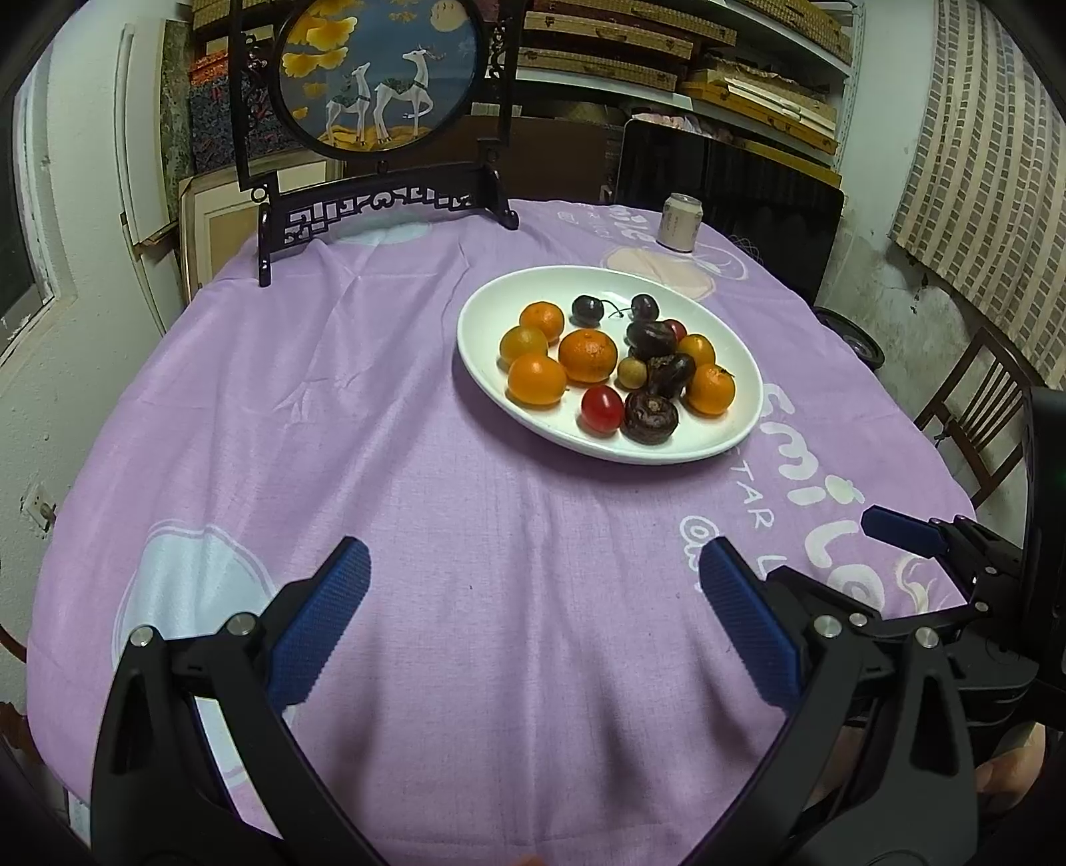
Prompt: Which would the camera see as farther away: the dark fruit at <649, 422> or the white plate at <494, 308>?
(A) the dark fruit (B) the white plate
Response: B

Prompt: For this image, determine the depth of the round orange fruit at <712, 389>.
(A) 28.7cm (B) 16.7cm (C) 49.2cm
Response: A

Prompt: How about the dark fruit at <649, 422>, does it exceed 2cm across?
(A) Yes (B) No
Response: A

